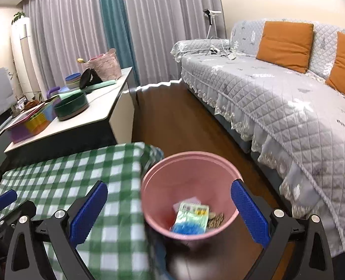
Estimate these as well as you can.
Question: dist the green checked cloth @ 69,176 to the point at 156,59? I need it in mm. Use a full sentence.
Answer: In the real scene, the green checked cloth @ 69,176 and the point at 156,59 are separated by 1977 mm, point to point.

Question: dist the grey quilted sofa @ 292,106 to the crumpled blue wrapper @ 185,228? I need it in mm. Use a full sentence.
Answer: In the real scene, the grey quilted sofa @ 292,106 and the crumpled blue wrapper @ 185,228 are separated by 478 mm, point to point.

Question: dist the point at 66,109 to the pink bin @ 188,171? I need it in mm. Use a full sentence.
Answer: In the real scene, the point at 66,109 and the pink bin @ 188,171 are separated by 462 mm, point to point.

